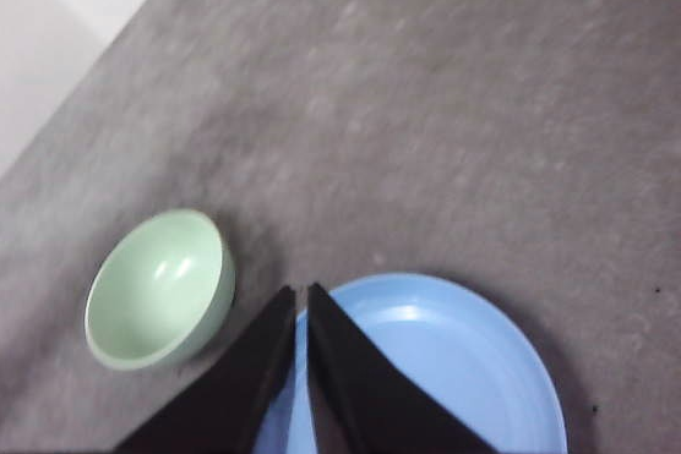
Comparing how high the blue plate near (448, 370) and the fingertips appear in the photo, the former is lower.
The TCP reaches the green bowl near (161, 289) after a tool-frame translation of 12.7 cm left, 21.4 cm down and 33.1 cm forward.
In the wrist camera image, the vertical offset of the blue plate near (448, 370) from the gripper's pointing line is 17.4 cm down.
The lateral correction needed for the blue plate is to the right.
